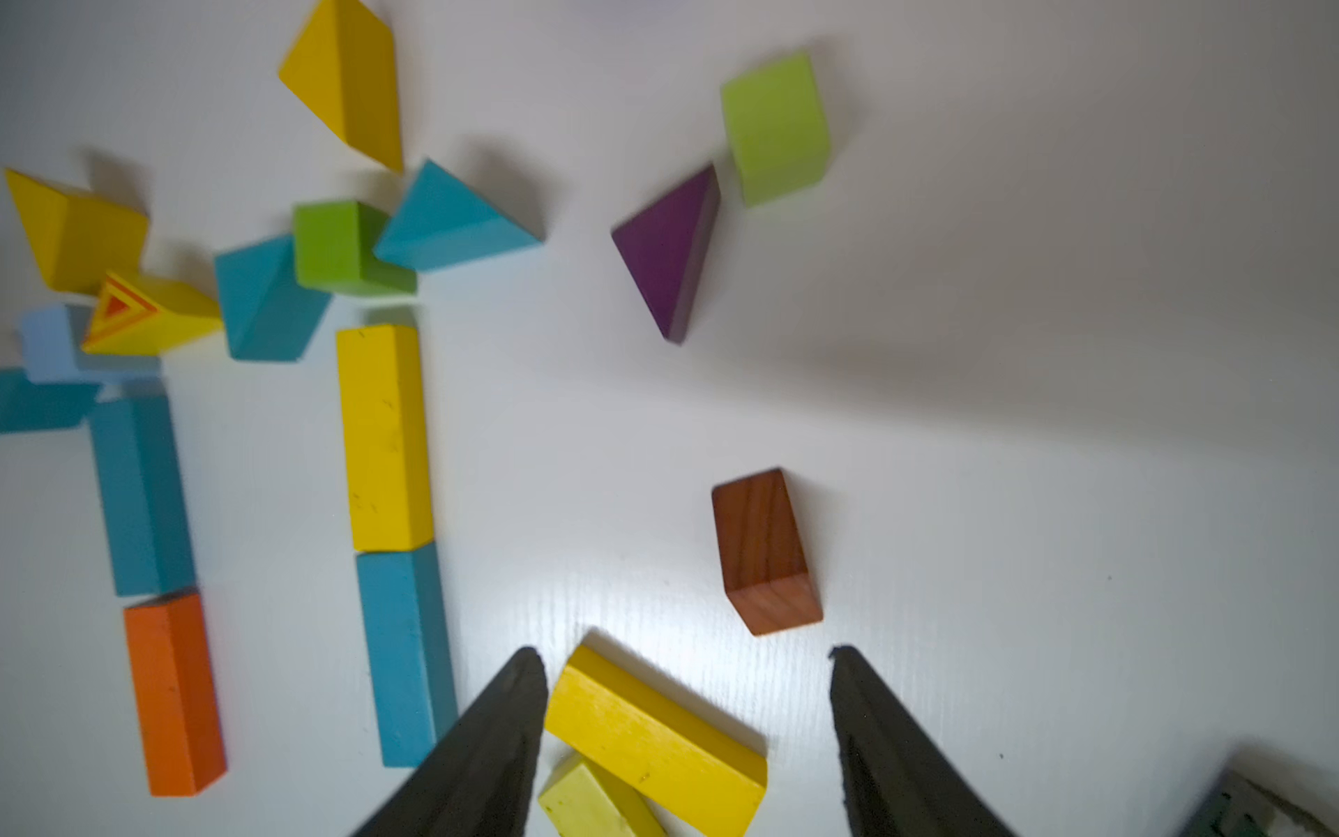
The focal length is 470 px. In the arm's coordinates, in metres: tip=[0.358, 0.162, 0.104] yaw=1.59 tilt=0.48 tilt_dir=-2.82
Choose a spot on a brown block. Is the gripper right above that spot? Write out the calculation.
Brown block: pixel (769, 588)
Spot straight below the gripper: (714, 553)
Offset right in the picture ≈ 0.020 m
Offset up in the picture ≈ -0.008 m
Picture right, in the arm's axes = (cos(yaw), sin(yaw)) = (cos(1.59), sin(1.59)) = (-0.019, 1.000)
Picture up, in the arm's axes = (-sin(yaw), cos(yaw)) = (-1.000, -0.019)
Move = offset right × picture right + offset up × picture up = 0.020 × (-0.019, 1.000) + (-0.008) × (-1.000, -0.019) = (0.008, 0.020) m
New position = tip + move = (0.358, 0.162) + (0.008, 0.020) = (0.366, 0.182) m
Distance to move = √(0.008² + 0.020²) = 0.022 m
Lined up (within 0.02 m)? 0.022 ≥ 0.02, so no
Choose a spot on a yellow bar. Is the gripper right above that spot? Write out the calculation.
Yellow bar: pixel (379, 353)
Spot straight below the gripper: (714, 553)
Offset right in the picture ≈ -0.144 m
Offset up in the picture ≈ 0.073 m
Picture right, in the arm's axes = (cos(yaw), sin(yaw)) = (cos(1.59), sin(1.59)) = (-0.019, 1.000)
Picture up, in the arm's axes = (-sin(yaw), cos(yaw)) = (-1.000, -0.019)
Move = offset right × picture right + offset up × picture up = -0.144 × (-0.019, 1.000) + 0.073 × (-1.000, -0.019) = (-0.070, -0.145) m
New position = tip + move = (0.358, 0.162) + (-0.070, -0.145) = (0.288, 0.017) m
Distance to move = √((-0.070)² + (-0.145)²) = 0.161 m
Lined up (within 0.02 m)? 0.161 ≥ 0.02, so no
